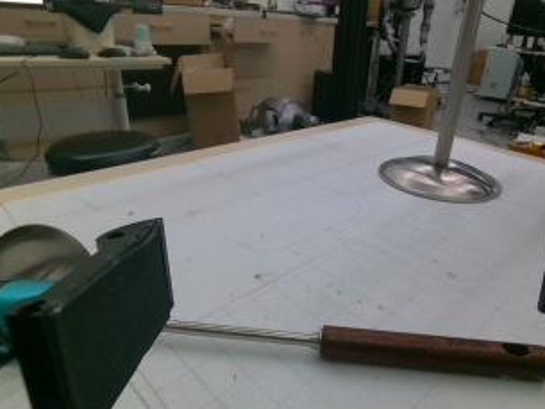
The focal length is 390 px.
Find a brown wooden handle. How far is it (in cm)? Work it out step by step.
Location: (361, 345)
Opposite edges: (436, 371), (439, 337)
Size in pixels = sqrt((439 - 436)**2 + (371 - 337)**2) = 34 px
True size ~ 1.8 cm
Distance = focal length * true size / size in pixels = 390 * 1.8 / 34 = 20.6 cm
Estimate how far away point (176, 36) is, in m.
2.56
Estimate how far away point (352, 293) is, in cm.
27.0
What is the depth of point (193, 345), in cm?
21.8
